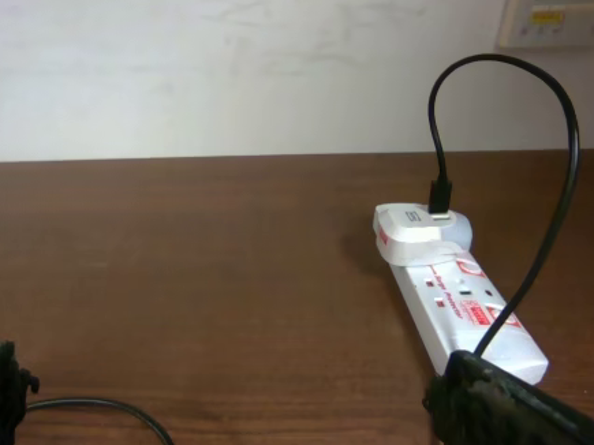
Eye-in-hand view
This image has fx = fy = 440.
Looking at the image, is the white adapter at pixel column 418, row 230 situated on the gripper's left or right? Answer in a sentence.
From the hand's current position, the white adapter at pixel column 418, row 230 is to the right.

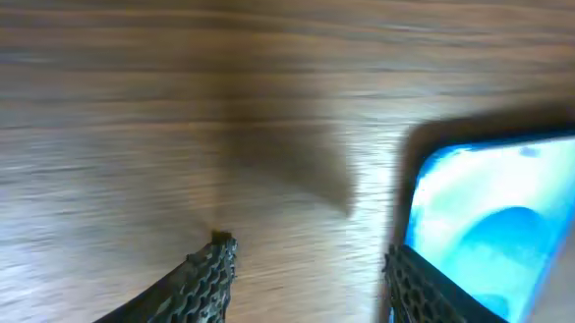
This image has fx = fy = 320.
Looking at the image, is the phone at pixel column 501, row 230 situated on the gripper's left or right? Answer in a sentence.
From the hand's current position, the phone at pixel column 501, row 230 is to the right.

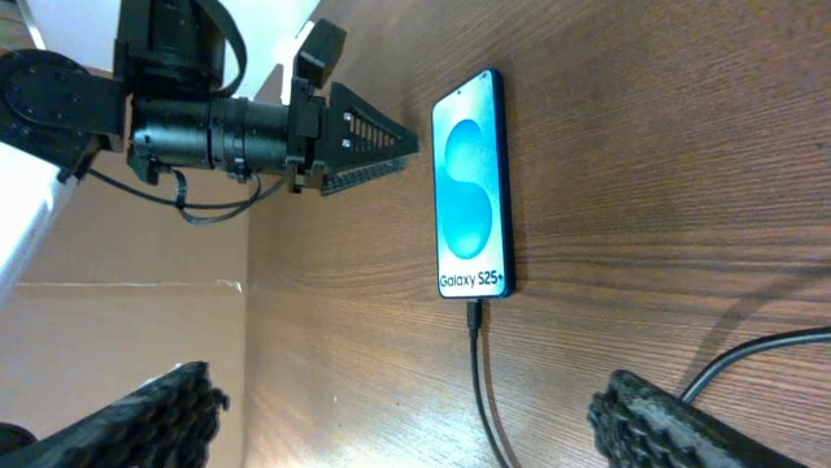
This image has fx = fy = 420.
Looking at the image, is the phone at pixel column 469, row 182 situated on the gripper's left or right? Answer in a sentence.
From the hand's current position, the phone at pixel column 469, row 182 is to the right.

